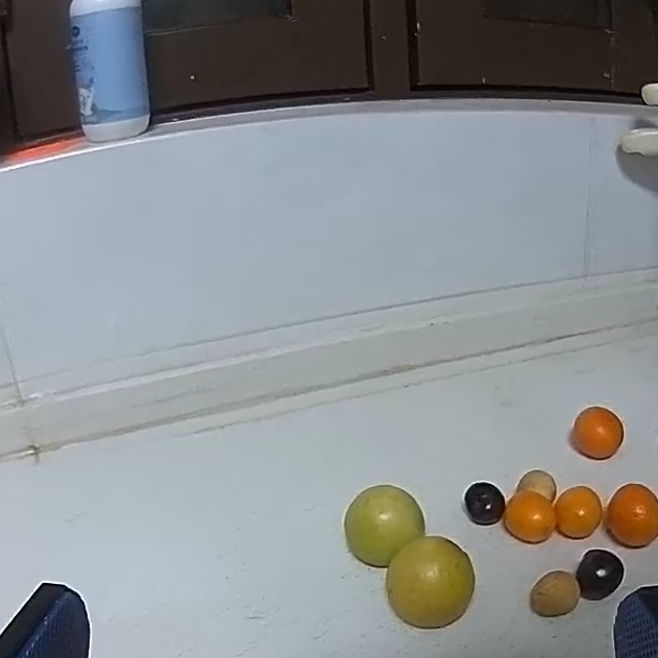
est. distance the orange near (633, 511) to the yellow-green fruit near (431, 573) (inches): 5.6
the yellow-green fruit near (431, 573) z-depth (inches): 12.7
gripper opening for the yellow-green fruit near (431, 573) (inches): 1.8
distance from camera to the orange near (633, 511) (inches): 14.4
